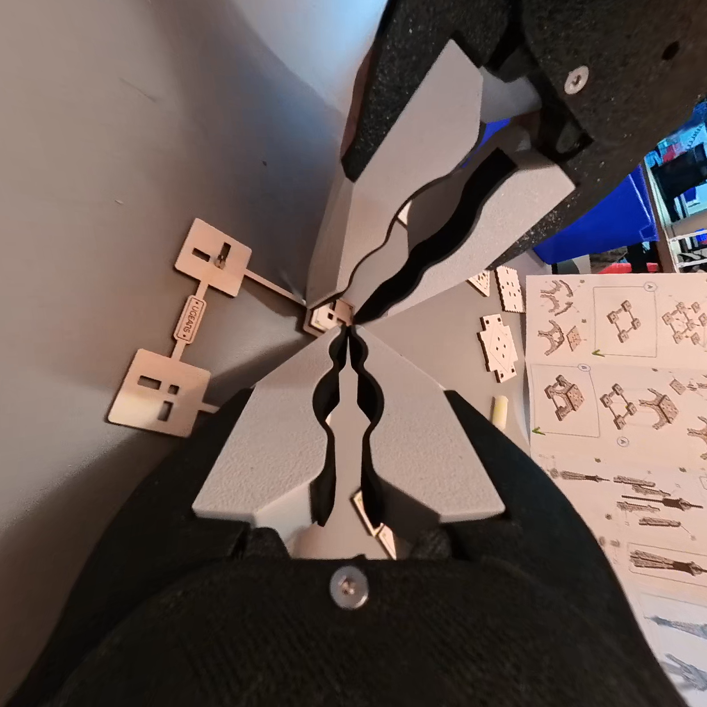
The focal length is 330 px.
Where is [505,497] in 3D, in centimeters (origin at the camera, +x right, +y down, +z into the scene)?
(3.0, 2.9, 6.7)

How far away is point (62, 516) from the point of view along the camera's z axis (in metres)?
0.093

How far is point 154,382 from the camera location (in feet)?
0.377

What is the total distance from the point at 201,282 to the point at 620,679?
147 mm

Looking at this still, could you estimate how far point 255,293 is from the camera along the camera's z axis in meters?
0.148

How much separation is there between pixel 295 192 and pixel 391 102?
0.096 m

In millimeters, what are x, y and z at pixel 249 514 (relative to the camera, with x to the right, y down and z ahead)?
(-20, 31, 62)

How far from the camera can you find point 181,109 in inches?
5.61

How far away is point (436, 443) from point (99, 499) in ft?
0.334

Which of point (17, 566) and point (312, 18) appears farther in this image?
point (312, 18)

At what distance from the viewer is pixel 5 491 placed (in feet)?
0.284

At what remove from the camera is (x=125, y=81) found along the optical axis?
0.129m

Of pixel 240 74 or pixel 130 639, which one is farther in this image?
pixel 240 74

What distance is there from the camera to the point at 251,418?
0.084 metres

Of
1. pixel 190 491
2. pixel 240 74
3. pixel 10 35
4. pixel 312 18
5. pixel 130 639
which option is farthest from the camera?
pixel 312 18

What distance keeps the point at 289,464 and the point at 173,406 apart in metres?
0.066

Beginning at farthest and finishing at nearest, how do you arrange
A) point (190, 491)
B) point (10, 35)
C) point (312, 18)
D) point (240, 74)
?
point (312, 18) → point (240, 74) → point (10, 35) → point (190, 491)

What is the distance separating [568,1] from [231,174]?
0.130 metres

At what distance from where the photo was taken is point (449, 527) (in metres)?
0.062

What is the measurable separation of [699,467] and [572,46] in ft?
1.038

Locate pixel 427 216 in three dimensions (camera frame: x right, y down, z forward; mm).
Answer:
(34, -63, 154)

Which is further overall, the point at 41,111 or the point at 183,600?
the point at 41,111

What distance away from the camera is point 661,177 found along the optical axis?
3541 millimetres
